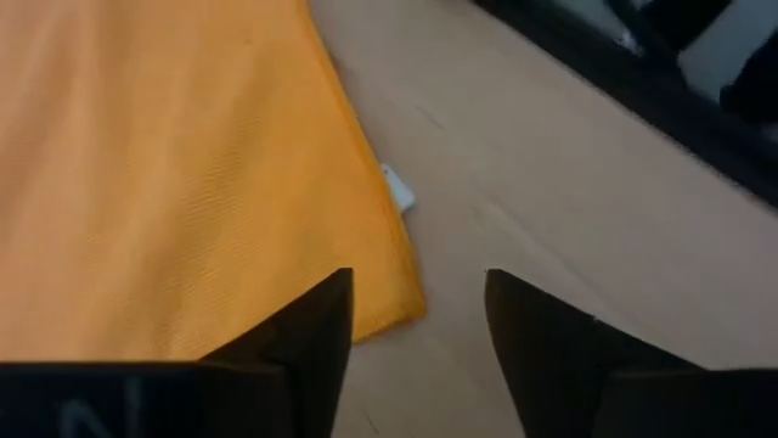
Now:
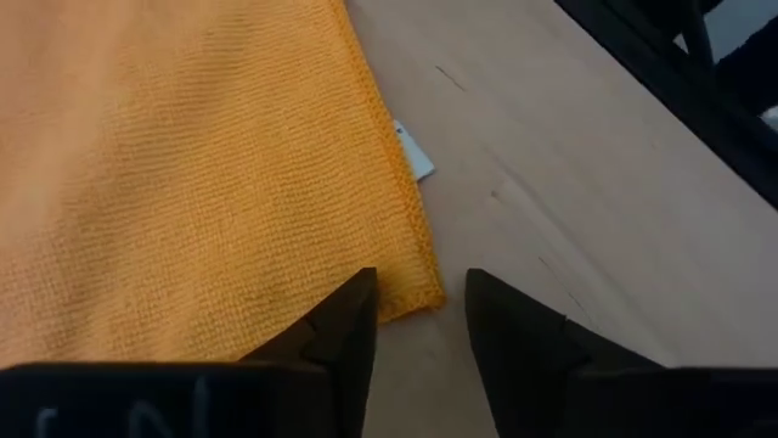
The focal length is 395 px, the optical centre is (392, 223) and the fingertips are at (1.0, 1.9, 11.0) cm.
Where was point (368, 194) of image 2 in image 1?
[361, 224]
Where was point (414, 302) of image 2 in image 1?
[402, 318]
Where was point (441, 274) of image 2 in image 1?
[424, 290]
